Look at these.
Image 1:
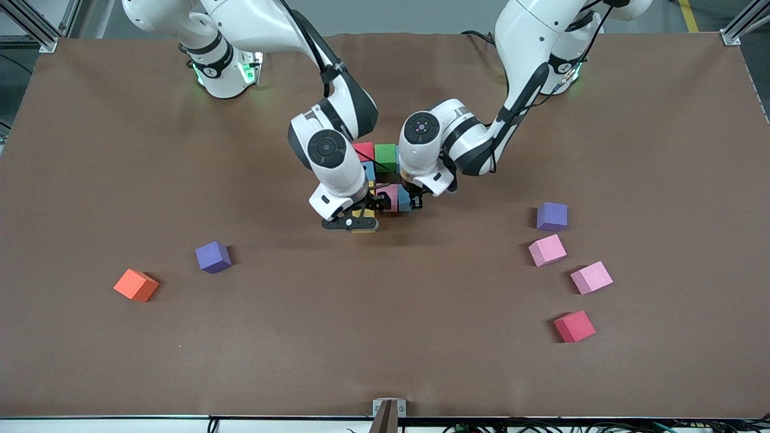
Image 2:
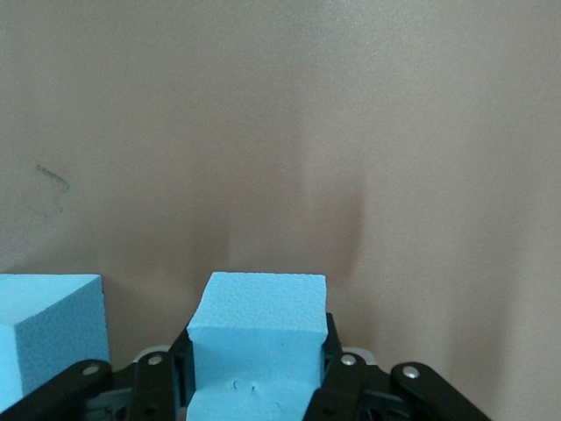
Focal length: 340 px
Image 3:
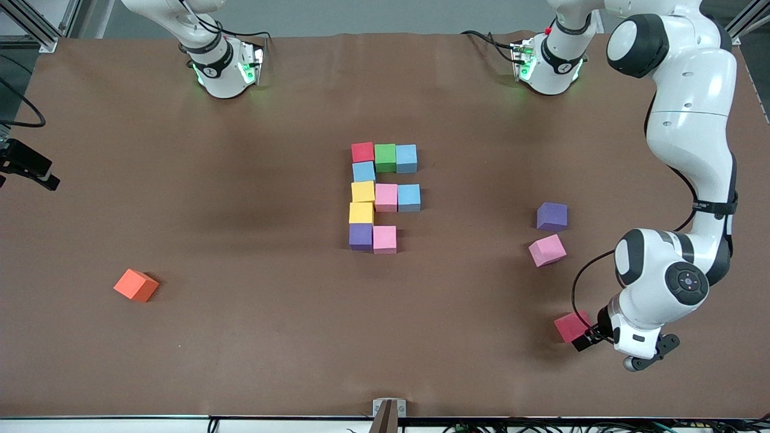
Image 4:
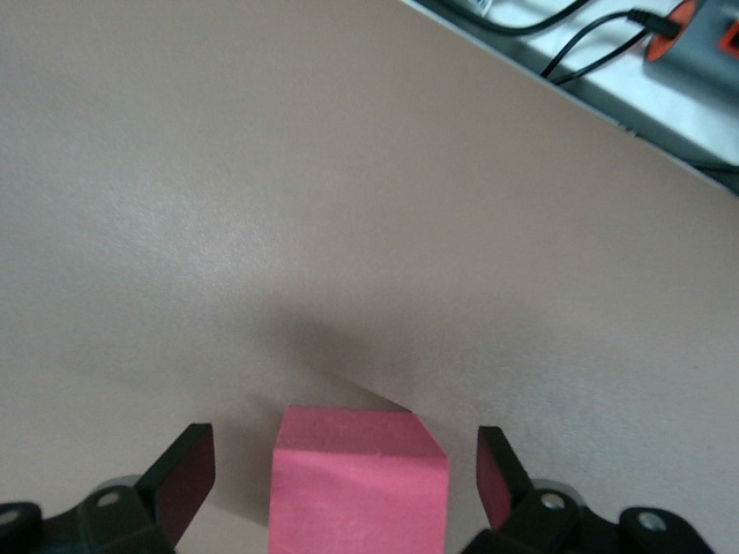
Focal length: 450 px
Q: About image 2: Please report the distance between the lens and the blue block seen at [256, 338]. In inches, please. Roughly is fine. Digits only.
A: 5
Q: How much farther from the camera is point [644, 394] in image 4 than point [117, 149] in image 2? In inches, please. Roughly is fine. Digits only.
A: 2
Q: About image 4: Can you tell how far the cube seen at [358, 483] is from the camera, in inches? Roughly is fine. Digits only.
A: 6
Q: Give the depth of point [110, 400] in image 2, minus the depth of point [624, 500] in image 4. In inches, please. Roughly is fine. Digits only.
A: -5
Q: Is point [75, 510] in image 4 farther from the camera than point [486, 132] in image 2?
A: No.
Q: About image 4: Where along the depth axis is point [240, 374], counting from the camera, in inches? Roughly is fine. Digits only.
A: 8
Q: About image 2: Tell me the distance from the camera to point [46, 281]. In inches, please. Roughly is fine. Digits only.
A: 7
